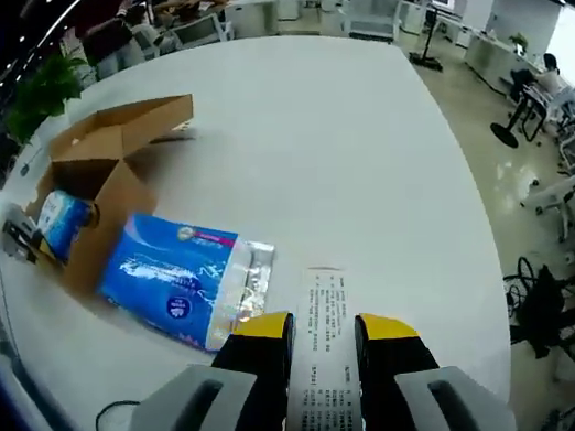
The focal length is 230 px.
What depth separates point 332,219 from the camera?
0.840ft

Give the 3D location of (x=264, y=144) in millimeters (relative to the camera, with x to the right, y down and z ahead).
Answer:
(-34, -102, 328)

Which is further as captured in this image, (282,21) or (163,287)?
(282,21)

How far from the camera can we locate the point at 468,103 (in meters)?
1.810

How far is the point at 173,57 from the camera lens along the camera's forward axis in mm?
681

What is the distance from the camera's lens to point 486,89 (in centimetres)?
207.7

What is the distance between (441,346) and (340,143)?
292mm

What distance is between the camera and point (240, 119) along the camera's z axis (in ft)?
1.211

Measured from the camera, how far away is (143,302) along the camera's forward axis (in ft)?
0.503

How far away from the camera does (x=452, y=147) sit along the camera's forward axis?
1.017ft

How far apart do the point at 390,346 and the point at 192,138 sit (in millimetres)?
391

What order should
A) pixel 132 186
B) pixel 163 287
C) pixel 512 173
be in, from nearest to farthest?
1. pixel 163 287
2. pixel 132 186
3. pixel 512 173

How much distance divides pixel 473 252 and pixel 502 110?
3.277 m

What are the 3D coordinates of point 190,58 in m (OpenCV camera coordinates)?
(-0.358, -0.534, 0.623)

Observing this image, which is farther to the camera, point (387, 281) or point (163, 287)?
point (387, 281)

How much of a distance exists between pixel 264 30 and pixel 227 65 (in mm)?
2849

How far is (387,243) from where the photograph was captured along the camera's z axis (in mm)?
236

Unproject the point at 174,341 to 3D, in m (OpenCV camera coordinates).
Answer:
(-0.123, 0.131, 0.199)

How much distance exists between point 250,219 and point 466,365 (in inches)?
11.53

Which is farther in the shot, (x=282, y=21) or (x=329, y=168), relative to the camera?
(x=282, y=21)

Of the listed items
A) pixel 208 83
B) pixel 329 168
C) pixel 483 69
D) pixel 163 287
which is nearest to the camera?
pixel 163 287

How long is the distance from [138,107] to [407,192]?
47.4cm

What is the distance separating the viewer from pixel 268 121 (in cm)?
35.9
